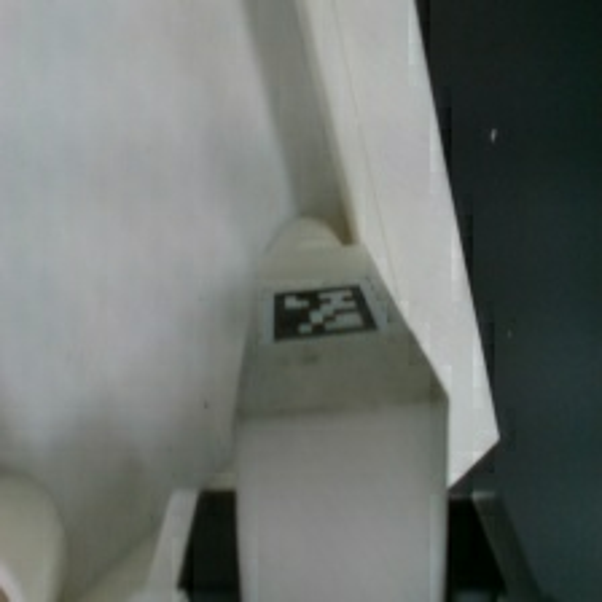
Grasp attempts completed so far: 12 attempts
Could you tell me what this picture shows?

A close-up of a pale, tapered gripper part carrying a small patterned tag, in front of pale surfaces with a dark area to the right.

What's the range from the camera to the point at 334,431 in inches? Digits only.

2.3

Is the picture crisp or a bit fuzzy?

It is fairly soft and blurry, with little fine detail.

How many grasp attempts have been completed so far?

12 grasp attempts have been completed so far.

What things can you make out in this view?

A pale gripper part, a patterned tag, pale surfaces, a dark area

